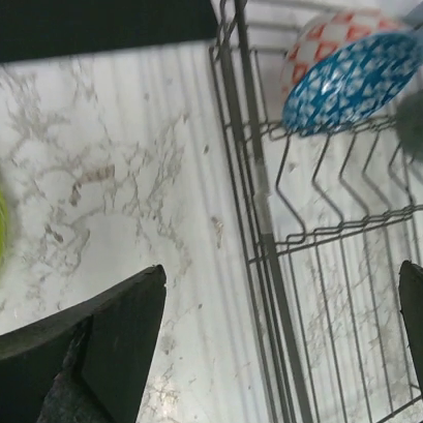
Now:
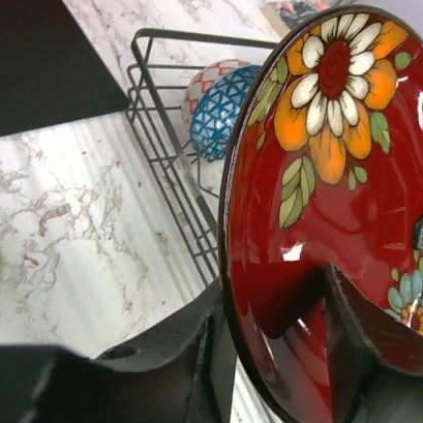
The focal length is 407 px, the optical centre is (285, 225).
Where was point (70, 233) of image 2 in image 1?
[108, 205]
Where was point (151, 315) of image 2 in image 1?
[181, 321]
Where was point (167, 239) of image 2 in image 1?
[222, 227]
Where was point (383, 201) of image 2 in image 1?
out of view
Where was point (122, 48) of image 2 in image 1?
out of view
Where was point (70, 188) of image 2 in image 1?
[120, 145]
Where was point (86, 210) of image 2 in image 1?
[133, 177]
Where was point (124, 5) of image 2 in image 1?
out of view
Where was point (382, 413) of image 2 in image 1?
on the gripper
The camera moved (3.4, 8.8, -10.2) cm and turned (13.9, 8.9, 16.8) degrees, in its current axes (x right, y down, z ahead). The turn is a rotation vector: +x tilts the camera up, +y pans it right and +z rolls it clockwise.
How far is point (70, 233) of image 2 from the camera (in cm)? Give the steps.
In image 1: (108, 205)
Lens distortion: small
Corrected for the turn = (108, 205) rotated by (-13.9, -8.9, -16.8) degrees = (37, 375)
Disparity in y = 375 - 233 = 142 px
Pixels from centre = 375 - 225 = 150 px
Depth = (focal length * move down - pixels from centre * move ahead) / disparity = (407 * 8.8 - 150 * (-10.2)) / 142 = (3581.6 - (-1530)) / 142 = 5111.6 / 142 = 36.0 cm
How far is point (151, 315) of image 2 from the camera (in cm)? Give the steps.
In image 1: (181, 321)
Lens distortion: small
Corrected for the turn = (181, 321) rotated by (-13.9, -8.9, -16.8) degrees = (150, 483)
Disparity in y = 483 - 315 = 168 px
Pixels from centre = 483 - 225 = 258 px
Depth = (focal length * move down - pixels from centre * move ahead) / disparity = (407 * 8.8 - 258 * (-10.2)) / 168 = (3581.6 - (-2631.6)) / 168 = 6213.2 / 168 = 37.0 cm
